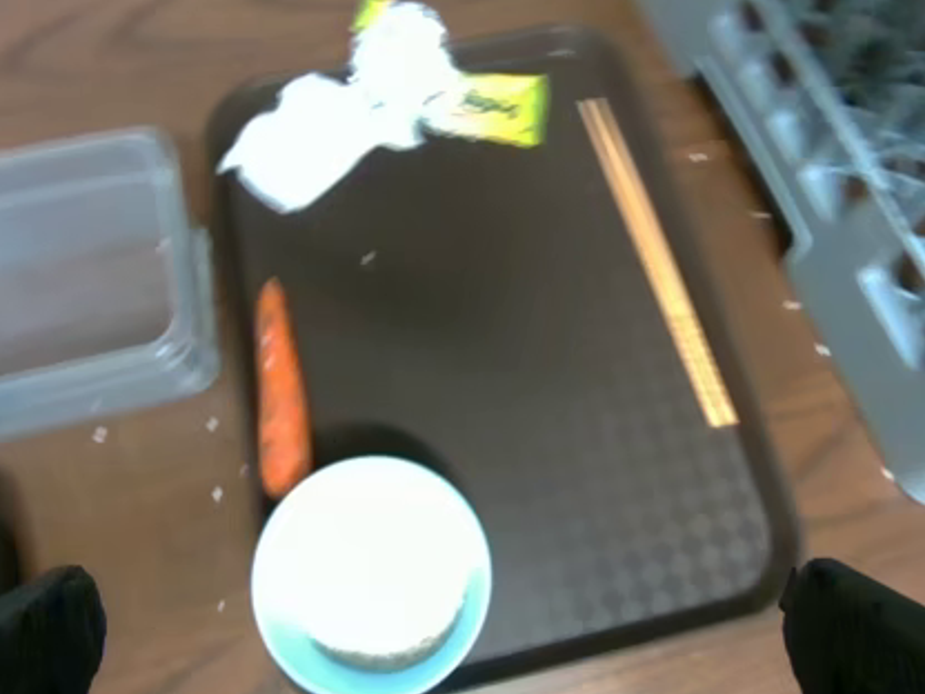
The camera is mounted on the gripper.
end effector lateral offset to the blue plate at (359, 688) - Left by 4.4 cm.
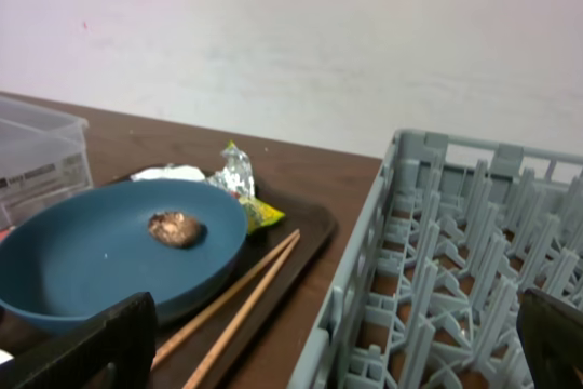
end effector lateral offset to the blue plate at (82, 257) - Left by 25.2 cm.
